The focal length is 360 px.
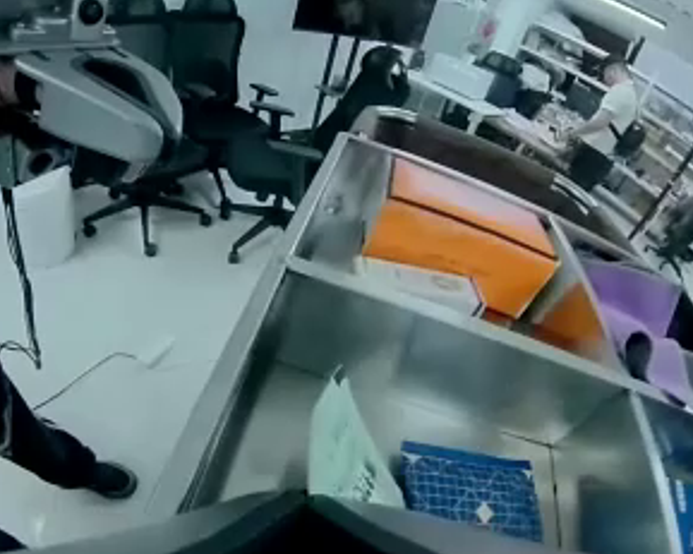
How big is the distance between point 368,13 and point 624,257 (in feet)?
8.097

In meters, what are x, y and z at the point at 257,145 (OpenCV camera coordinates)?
(-0.438, -0.675, 1.769)

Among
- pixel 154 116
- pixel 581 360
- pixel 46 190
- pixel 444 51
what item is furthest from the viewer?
pixel 444 51

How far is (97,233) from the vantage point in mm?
1657

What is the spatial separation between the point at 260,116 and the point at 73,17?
2.123m

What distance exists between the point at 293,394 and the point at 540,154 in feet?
10.275

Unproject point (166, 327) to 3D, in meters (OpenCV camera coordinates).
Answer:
(-0.736, 0.197, 1.368)

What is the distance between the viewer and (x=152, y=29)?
1.529 meters

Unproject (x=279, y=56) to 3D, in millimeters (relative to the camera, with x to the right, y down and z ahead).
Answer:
(-441, -1555, 2345)

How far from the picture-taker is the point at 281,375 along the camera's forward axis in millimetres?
222

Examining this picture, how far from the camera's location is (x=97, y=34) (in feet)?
0.602

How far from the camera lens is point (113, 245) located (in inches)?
63.95

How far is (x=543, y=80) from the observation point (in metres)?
3.230

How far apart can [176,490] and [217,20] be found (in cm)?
237.9

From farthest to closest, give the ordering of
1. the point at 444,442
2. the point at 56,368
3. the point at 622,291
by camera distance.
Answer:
the point at 56,368
the point at 622,291
the point at 444,442

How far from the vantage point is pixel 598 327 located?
0.766ft

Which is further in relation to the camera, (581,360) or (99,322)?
(99,322)

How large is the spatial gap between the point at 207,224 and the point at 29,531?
1.622 m

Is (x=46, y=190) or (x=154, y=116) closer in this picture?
(x=154, y=116)

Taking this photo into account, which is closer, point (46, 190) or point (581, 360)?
point (581, 360)

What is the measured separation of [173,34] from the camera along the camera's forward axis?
164.1cm

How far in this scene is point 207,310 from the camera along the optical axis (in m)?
1.490

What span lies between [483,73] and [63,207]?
10.142ft
